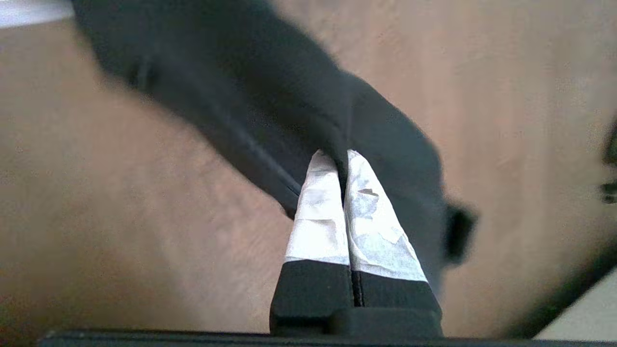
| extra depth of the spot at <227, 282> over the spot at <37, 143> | 6.4 inches |
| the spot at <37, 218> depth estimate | 17.7 inches |
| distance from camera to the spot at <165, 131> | 19.8 inches |
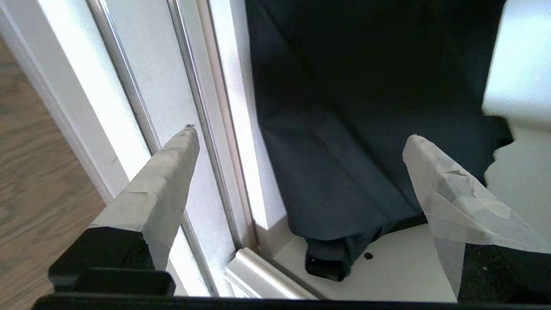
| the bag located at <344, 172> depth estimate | 8.5 inches |
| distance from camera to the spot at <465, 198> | 3.3 inches |
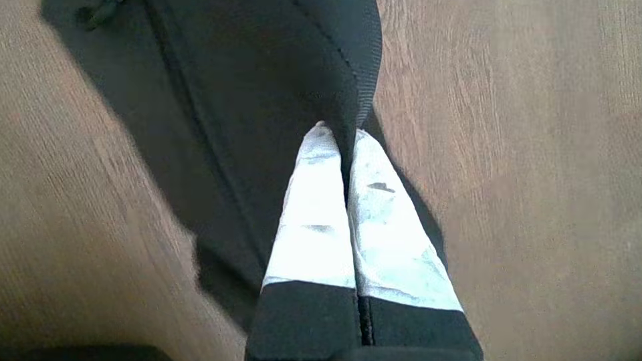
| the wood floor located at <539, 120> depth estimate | 31.6 inches |
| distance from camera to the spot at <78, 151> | 21.3 inches |
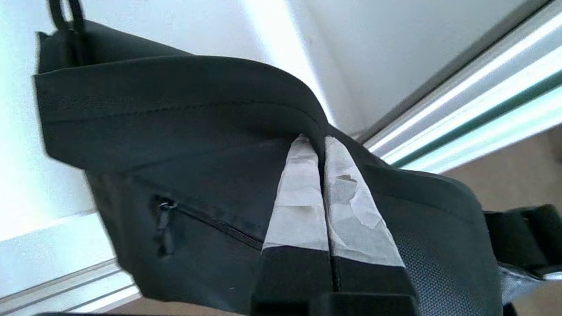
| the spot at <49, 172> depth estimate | 15.2 inches |
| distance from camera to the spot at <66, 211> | 15.2 inches |
